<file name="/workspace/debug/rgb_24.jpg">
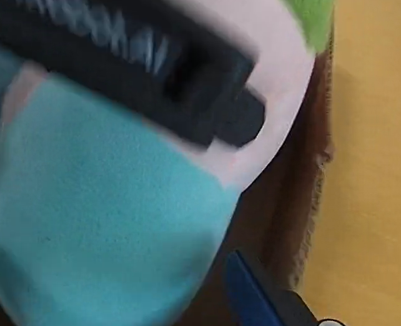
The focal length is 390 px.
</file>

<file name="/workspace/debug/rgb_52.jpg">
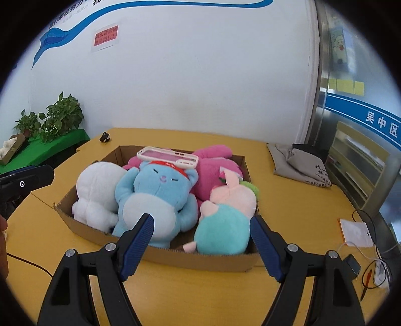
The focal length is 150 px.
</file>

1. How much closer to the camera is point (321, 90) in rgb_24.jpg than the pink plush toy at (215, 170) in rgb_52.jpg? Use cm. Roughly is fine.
15 cm
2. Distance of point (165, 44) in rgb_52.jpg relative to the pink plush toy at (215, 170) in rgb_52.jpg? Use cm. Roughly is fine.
86 cm
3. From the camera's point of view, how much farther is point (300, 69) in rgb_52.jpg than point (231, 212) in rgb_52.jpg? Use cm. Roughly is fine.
38 cm
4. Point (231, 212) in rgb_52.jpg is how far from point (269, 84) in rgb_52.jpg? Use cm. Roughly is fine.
83 cm
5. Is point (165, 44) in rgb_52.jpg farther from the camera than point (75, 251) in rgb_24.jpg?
yep
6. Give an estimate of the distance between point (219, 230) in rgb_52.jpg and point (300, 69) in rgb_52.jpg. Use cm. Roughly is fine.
100 cm
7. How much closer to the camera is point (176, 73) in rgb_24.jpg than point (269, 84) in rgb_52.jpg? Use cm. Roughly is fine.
66 cm
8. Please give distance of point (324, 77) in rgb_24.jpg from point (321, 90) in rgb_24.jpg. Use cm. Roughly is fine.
1 cm
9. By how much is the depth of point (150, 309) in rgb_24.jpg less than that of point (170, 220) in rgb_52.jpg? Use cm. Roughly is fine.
15 cm
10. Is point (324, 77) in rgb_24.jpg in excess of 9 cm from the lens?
yep
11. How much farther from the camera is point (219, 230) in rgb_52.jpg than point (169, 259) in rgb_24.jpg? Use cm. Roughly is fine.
12 cm
